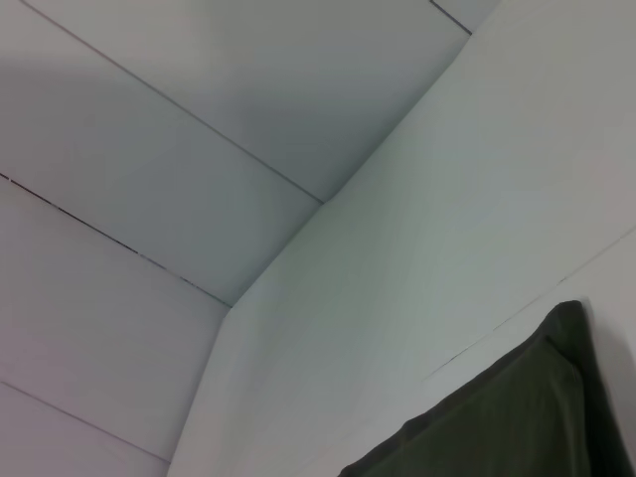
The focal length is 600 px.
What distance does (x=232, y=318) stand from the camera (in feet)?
4.174

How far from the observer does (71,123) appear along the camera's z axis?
3.553ft

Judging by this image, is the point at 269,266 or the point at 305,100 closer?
the point at 305,100

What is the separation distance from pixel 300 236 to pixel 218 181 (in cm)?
18.6

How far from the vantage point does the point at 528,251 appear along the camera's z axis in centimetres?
47.7

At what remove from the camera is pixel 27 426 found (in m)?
0.978

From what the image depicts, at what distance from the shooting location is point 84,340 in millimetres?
1118

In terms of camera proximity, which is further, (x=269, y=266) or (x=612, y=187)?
(x=269, y=266)

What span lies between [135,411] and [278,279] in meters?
0.350

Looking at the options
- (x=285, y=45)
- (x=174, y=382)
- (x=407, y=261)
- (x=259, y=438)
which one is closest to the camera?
(x=407, y=261)

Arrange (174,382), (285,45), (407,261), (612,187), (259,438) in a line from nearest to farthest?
(612,187) → (407,261) → (259,438) → (285,45) → (174,382)

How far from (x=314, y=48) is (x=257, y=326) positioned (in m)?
0.478

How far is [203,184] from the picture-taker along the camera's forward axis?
3.727 ft

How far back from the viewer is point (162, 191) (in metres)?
1.158

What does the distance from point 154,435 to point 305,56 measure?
712 mm

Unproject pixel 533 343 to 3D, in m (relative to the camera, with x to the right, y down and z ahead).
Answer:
(0.135, 0.066, 0.392)

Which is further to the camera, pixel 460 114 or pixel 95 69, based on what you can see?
pixel 95 69

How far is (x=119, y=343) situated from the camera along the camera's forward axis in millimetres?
1154

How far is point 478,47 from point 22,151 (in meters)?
0.837

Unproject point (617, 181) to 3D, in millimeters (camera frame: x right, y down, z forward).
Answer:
(209, -43, 433)

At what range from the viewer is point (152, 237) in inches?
48.81

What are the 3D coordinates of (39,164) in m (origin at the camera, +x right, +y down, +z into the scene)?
(-0.538, -0.146, 1.151)

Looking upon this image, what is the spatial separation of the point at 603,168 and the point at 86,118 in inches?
35.17
